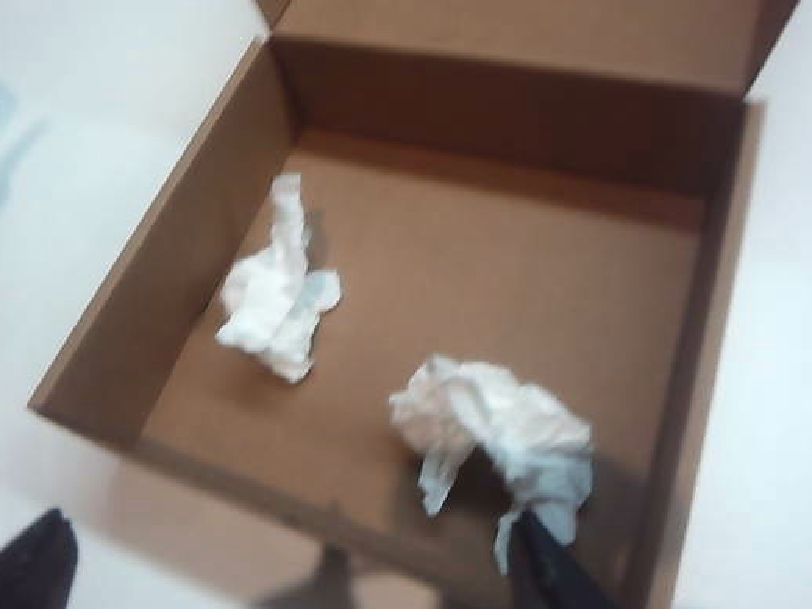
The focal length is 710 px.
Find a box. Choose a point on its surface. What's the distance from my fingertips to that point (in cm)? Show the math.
Where the fingertips would meet: pixel (293, 536), depth: about 9.6 cm
Box: pixel (498, 75), depth: about 28.1 cm
Ahead = object depth - fingertip depth = 28.1 - 9.6 = 18.5 cm
Right of the fingertips: about 6.4 cm
Down from the fingertips: about -11.0 cm
Straight-line distance = sqrt(ahead^2 + right^2 + down^2) = sqrt(18.5^2 + 6.4^2 + (-11.0)^2) = 22.5 cm
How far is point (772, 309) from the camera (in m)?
0.264
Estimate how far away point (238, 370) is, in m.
0.301
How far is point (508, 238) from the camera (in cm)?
30.3
